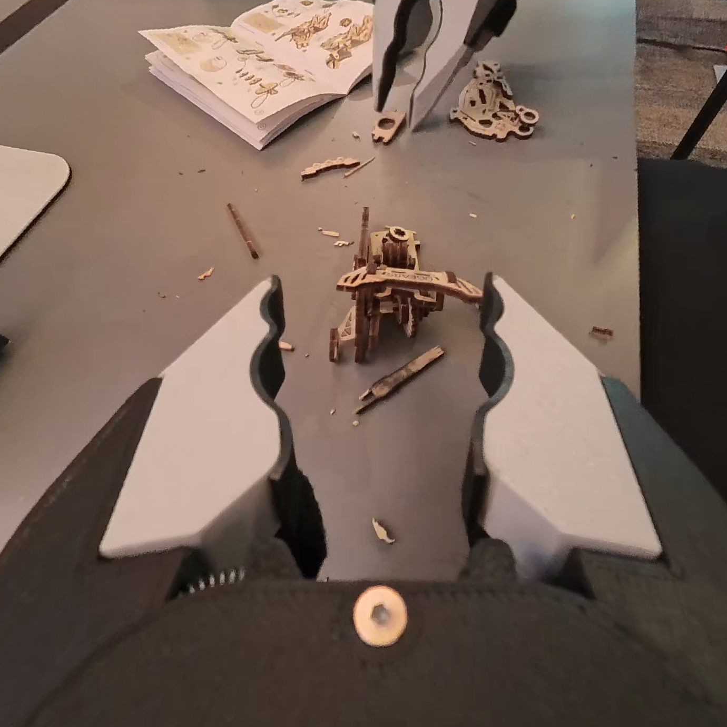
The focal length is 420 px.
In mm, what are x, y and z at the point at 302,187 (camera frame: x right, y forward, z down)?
(-41, 283, -123)

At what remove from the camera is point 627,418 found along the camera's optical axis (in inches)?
3.12

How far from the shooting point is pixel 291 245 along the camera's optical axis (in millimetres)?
263

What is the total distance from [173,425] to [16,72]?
1.620 feet

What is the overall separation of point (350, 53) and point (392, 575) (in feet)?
1.22

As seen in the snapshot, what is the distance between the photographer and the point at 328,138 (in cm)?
30.1

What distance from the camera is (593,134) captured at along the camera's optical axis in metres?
0.28

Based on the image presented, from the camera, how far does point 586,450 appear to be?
0.242 ft

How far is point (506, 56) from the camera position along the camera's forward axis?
1.061 ft

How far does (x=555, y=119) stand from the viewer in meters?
0.29

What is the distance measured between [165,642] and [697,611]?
6.4 centimetres

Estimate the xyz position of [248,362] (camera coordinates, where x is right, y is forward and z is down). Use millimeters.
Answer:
(-25, 96, -1)

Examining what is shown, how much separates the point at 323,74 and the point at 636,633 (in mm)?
393

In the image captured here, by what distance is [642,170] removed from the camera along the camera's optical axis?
26.5 centimetres

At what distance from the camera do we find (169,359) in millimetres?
239

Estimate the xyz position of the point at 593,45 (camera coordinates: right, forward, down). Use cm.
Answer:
(19.2, 31.7, -26.6)
